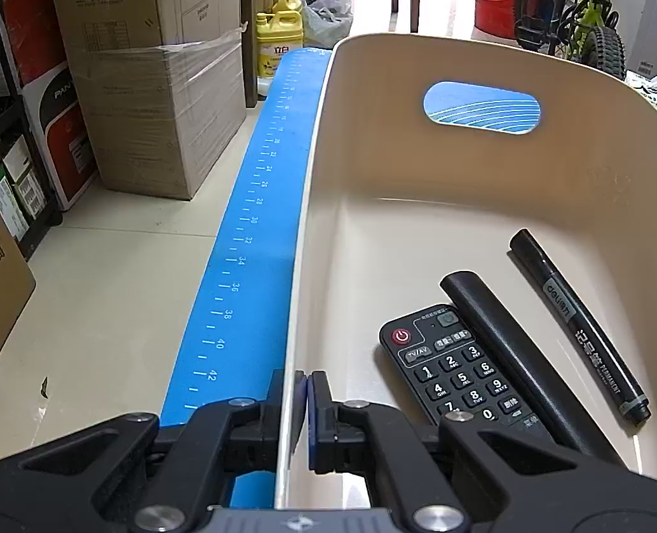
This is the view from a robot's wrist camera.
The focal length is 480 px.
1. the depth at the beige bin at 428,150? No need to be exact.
Approximately 12 inches.
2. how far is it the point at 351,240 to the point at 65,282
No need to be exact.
Approximately 30 inches.
